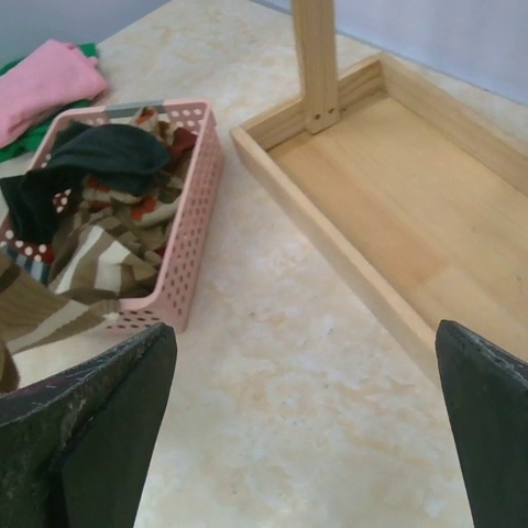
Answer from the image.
Need to move the gripper away from the pink basket located at (164, 307) — which way sideways should it go?
Answer: right
Does a forward translation of 22 centimeters leave the gripper's fingertips short of the point level with the pink basket located at (164, 307)? Write 1 for yes and 0 for no.
Answer: 0
